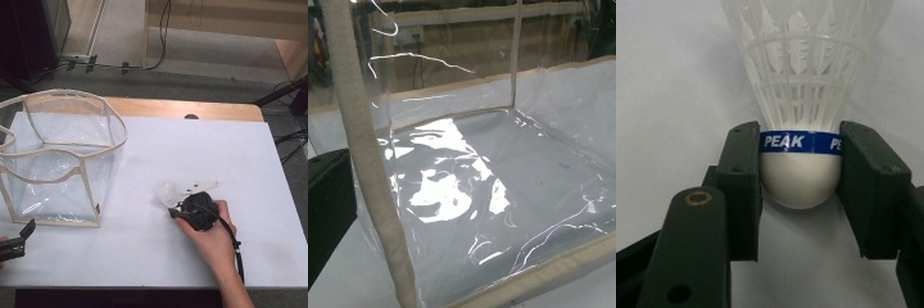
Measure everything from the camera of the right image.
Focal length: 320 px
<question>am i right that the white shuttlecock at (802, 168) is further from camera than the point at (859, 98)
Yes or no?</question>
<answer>No</answer>
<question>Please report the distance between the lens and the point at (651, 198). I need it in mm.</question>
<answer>116 millimeters</answer>
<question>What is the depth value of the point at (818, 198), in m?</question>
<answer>0.085 meters</answer>
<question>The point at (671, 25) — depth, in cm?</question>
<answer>13.9 centimeters</answer>
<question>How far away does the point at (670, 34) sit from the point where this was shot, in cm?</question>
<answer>13.8 centimeters</answer>
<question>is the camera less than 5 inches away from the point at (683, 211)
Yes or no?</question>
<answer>Yes</answer>
